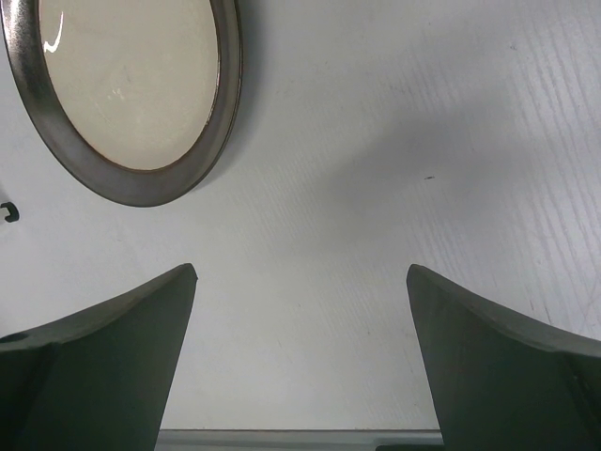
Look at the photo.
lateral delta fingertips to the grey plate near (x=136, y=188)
left 12.7 centimetres
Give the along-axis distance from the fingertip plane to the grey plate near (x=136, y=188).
12.4 centimetres
